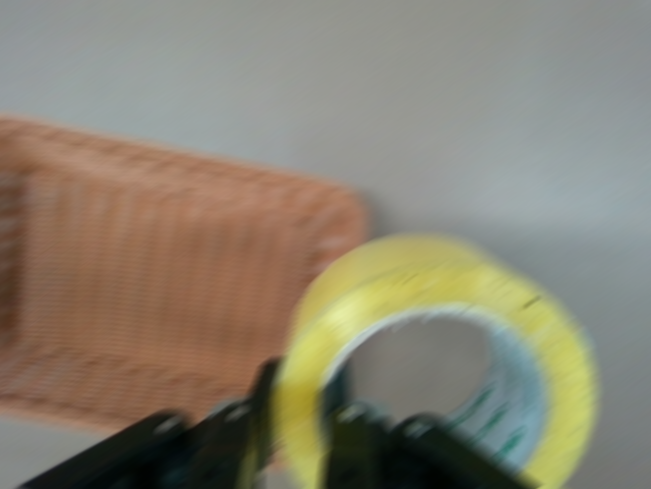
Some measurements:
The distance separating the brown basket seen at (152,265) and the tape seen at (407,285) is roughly 311 mm.
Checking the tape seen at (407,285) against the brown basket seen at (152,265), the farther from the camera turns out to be the brown basket.
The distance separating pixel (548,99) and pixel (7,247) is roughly 516 mm.
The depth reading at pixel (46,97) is 357 mm.
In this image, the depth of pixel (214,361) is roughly 380 mm.
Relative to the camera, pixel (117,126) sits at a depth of 360 mm.
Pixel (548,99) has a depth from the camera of 357 mm.
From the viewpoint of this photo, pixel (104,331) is 378 mm away.
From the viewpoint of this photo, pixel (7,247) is 361 mm away.
